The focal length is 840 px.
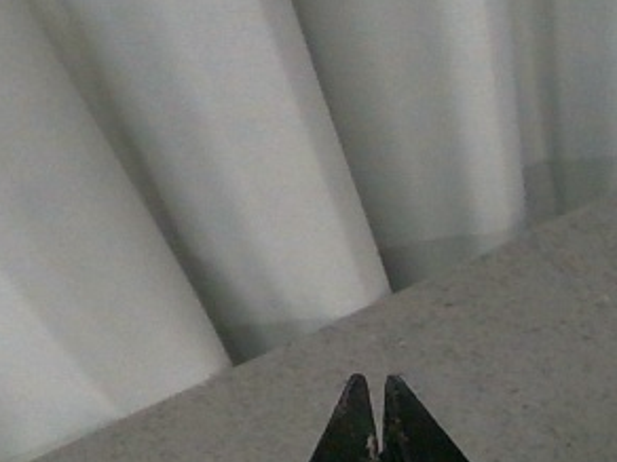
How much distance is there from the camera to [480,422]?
1.452 feet

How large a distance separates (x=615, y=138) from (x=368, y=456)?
51.9cm

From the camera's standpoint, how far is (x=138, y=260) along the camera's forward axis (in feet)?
1.43

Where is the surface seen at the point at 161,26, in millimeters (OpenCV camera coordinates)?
(-65, -91, 368)

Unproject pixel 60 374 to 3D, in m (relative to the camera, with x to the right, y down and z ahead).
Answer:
(-0.136, 0.079, 0.458)

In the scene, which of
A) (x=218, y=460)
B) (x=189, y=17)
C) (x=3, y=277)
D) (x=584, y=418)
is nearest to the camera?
(x=189, y=17)

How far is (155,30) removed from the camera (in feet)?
1.21

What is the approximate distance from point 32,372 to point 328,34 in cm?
24.2

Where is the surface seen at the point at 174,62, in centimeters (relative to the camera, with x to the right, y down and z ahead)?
(-6.2, -7.8, 38.2)

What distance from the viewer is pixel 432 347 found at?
47.9cm

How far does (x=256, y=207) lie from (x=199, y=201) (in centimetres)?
3.4

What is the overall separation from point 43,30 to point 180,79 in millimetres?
65

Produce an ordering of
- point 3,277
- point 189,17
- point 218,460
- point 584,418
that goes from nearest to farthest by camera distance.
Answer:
point 189,17 → point 3,277 → point 584,418 → point 218,460

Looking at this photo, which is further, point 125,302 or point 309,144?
point 125,302

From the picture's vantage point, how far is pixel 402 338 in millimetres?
487

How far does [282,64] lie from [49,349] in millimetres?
195

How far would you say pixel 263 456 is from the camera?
45.9 cm

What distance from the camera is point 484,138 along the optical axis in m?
0.48

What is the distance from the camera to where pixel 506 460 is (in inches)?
16.77

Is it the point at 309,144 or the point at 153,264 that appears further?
the point at 153,264

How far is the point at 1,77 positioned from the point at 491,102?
0.837ft

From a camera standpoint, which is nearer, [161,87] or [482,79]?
[161,87]

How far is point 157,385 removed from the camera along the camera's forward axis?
0.49 m
